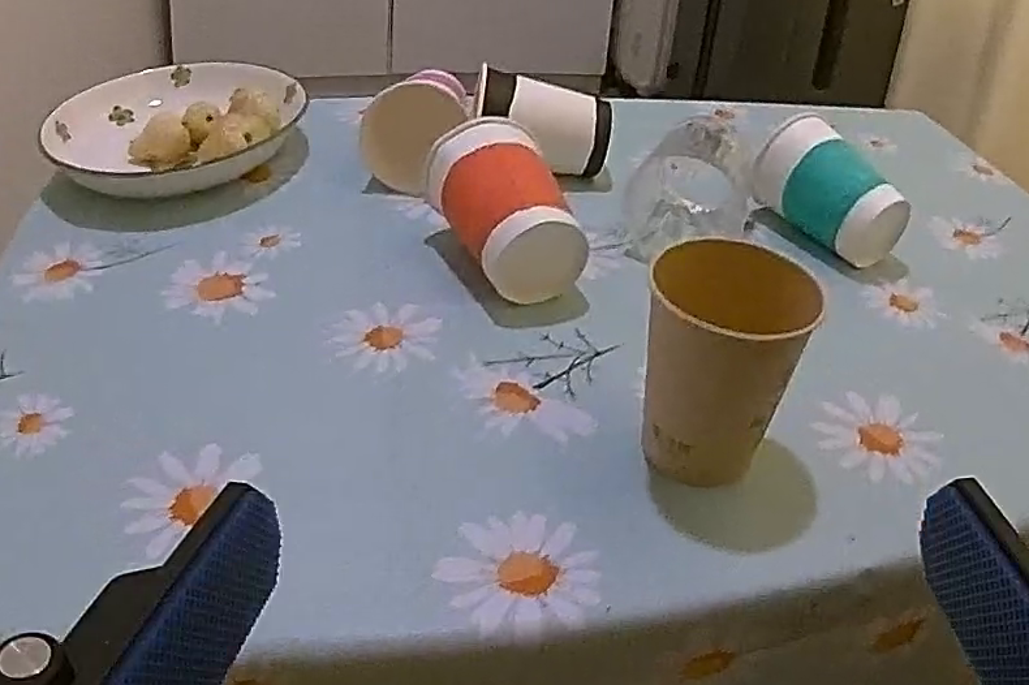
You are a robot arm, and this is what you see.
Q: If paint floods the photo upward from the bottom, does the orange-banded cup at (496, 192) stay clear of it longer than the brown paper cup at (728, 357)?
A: Yes
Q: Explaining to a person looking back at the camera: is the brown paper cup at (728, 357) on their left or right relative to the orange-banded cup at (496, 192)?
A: Left
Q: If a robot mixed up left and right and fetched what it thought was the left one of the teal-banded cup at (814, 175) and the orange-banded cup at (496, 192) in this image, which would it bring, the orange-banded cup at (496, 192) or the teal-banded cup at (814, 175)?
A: The teal-banded cup
